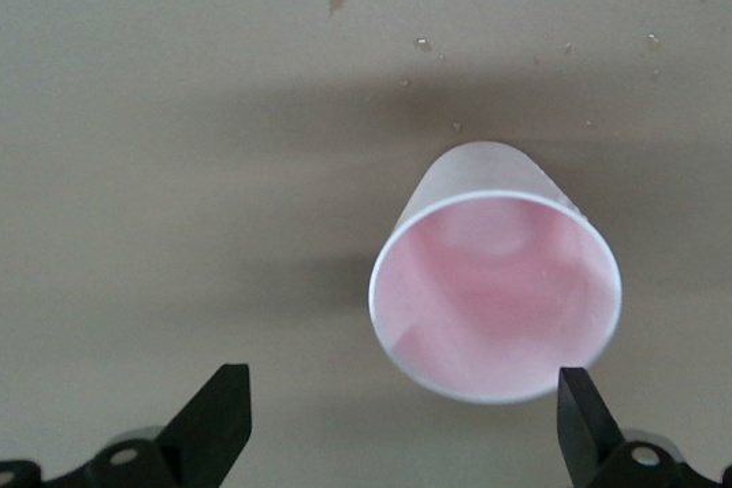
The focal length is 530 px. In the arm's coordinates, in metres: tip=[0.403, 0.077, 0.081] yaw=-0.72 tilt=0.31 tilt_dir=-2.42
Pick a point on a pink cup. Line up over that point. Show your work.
Pink cup: at (476, 331)
Spot straight below the gripper: (406, 374)
Error right in the picture ≈ 0.023 m
Error up in the picture ≈ -0.005 m (as if seen from straight overhead; perspective puts the point's pixel above the landing spot)
Picture right, in the arm's axes = (cos(yaw), sin(yaw)) = (cos(-0.72), sin(-0.72)) = (0.752, -0.659)
Picture up, in the arm's axes = (-sin(yaw), cos(yaw)) = (0.659, 0.752)
Move = error right · picture right + error up · picture up = 0.023 · (0.752, -0.659) + (-0.005) · (0.659, 0.752) = (0.014, -0.019) m
New position = tip + move = (0.403, 0.077) + (0.014, -0.019) = (0.417, 0.058) m
Distance to move = √(0.014² + (-0.019)²) = 0.024 m
Already lined up (within 0.02 m)? 0.024 ≥ 0.02, so no
